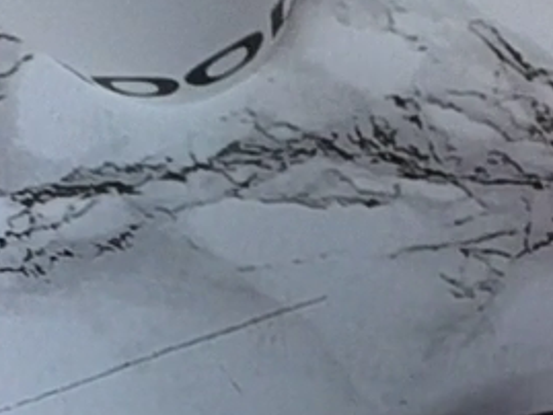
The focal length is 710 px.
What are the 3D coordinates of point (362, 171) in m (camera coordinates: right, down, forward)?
(0.021, -0.009, 0.171)

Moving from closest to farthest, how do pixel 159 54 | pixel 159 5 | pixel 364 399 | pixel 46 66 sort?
1. pixel 159 5
2. pixel 159 54
3. pixel 364 399
4. pixel 46 66

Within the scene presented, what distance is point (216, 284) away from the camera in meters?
0.17

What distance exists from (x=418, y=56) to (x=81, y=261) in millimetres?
99

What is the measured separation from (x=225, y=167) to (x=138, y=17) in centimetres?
6.3

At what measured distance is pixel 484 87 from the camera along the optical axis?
17.2 centimetres

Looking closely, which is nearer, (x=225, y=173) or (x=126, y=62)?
(x=126, y=62)

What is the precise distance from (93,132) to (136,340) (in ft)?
0.18

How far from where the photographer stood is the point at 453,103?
0.17m

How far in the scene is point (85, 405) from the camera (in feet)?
0.55

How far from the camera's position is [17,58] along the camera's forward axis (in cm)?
18.4

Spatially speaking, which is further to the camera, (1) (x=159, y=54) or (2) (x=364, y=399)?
(2) (x=364, y=399)

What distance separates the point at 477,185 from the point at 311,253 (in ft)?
0.14

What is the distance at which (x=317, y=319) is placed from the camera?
0.17 m

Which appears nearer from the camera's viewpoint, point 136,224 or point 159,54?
point 159,54

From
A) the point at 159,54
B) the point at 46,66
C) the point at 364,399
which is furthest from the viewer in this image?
the point at 46,66

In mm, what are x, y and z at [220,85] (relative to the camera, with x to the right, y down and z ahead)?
(-13, -29, 167)

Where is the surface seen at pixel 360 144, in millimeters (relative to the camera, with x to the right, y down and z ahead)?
(20, -15, 172)

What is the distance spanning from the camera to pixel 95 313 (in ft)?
0.56

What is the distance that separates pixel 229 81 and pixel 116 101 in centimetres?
3.2

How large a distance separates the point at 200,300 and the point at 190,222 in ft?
0.06

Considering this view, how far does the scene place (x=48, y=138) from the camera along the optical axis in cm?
17.9

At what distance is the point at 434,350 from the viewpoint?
16.2cm
